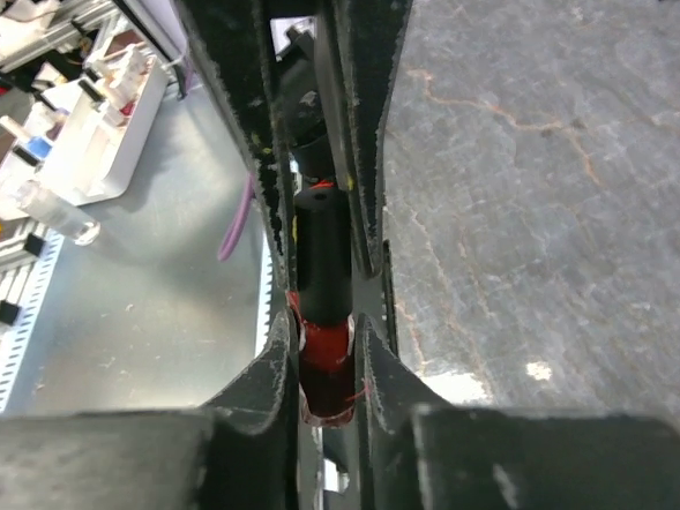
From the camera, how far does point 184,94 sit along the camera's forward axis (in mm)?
709

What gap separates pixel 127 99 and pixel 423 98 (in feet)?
1.480

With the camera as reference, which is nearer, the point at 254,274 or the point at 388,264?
the point at 388,264

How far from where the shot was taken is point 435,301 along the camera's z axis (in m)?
0.379

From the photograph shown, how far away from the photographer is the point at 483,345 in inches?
13.61

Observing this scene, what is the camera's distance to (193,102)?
2.267 ft

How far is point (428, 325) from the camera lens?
0.370 meters

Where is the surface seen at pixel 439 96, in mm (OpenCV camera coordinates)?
(109, -174, 497)

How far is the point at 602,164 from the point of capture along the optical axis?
1.252 ft

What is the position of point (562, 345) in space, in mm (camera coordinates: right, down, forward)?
(161, 65, 323)

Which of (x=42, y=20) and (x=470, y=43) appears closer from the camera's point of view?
(x=470, y=43)

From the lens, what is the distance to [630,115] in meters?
0.394

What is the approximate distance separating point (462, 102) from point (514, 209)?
152mm

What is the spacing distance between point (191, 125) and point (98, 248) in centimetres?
21.9

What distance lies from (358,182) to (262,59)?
0.033 m

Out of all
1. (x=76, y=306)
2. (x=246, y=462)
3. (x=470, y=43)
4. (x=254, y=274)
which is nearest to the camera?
(x=246, y=462)

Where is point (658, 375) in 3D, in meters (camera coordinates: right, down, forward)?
(0.209, 0.079, 0.292)

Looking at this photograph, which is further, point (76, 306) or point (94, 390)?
point (76, 306)

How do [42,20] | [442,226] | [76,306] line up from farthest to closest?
[42,20] > [76,306] > [442,226]

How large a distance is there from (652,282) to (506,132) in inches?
7.53

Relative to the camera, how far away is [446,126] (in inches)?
18.57

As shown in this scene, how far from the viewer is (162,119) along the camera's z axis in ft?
2.304

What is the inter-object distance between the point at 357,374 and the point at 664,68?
0.462 m
